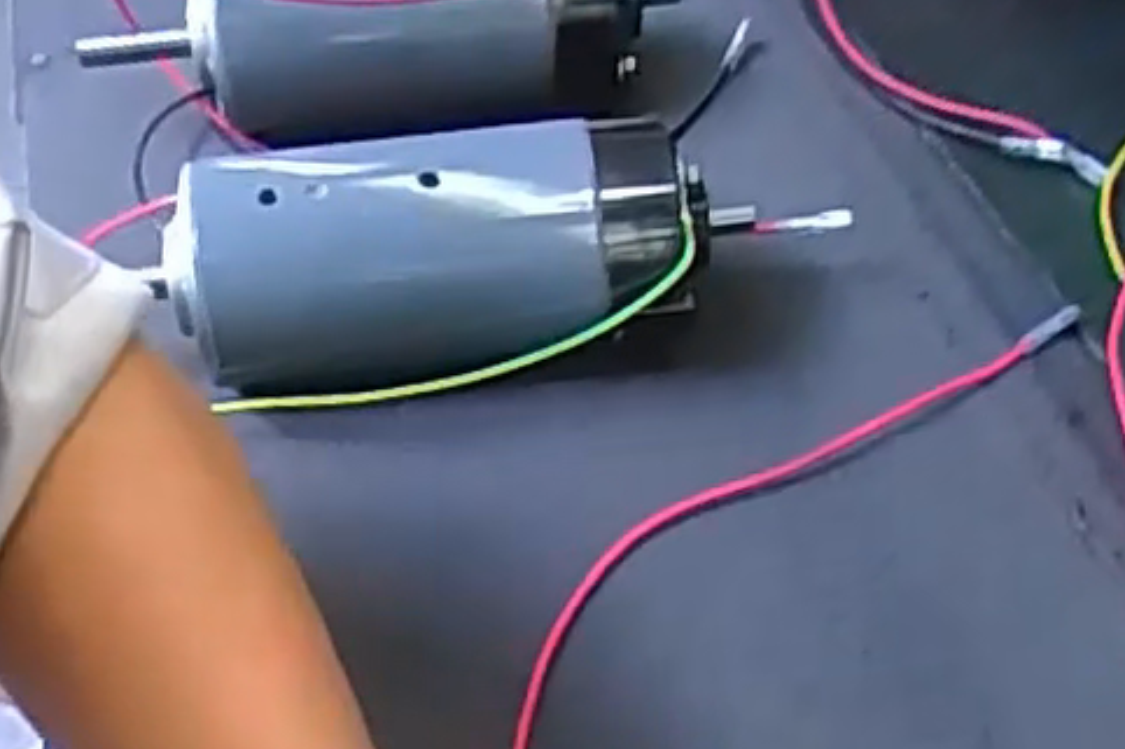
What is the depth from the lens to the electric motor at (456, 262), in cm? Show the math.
Edges: (153, 289), (852, 218)
Actual size parallel to the image plane ~ 22.7 cm
Apparent size = sqrt((852 - 153)**2 + (289 - 218)**2) = 703 px
Focal length ~ 1500 px
Distance = focal length * actual size / apparent size = 1500 * 22.7 / 703 = 48.4 cm
